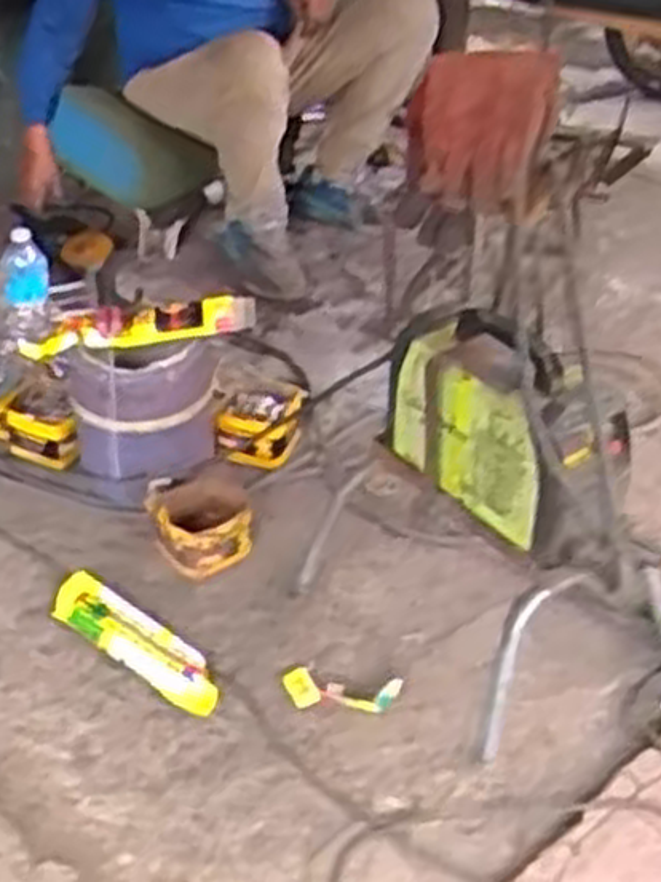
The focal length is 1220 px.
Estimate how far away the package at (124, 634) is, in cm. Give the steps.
Edges: (59, 585), (218, 701)
Real size: about 26.7 cm
Size in pixels = sqrt((218 - 59)^2 + (701 - 585)^2) = 197 px
Distance = focal length * real size / size in pixels = 1220 * 26.7 / 197 = 165.4 cm
